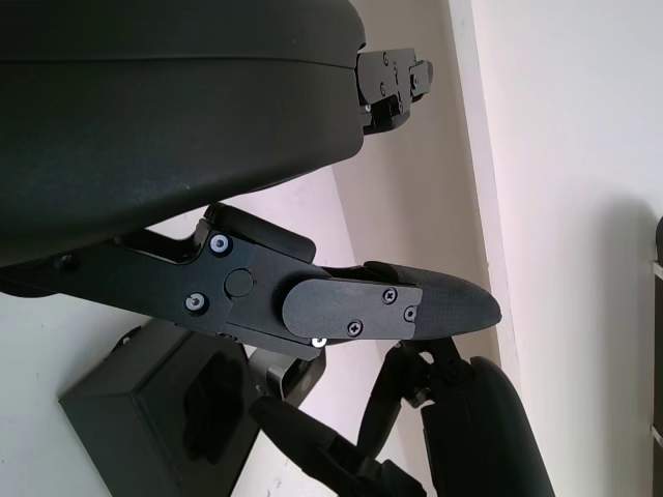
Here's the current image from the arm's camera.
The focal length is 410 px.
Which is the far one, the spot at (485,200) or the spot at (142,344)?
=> The spot at (485,200).
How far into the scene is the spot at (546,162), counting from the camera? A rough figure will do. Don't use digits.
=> Forty-two centimetres.
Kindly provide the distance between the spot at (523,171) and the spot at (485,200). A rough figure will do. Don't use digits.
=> Five centimetres.
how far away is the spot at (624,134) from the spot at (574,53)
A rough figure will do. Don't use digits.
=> Ten centimetres.
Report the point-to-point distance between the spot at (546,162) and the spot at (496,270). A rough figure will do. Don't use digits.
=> Thirteen centimetres.
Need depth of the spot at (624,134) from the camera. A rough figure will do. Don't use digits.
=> Forty centimetres.
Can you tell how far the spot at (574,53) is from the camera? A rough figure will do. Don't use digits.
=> Thirty-eight centimetres.
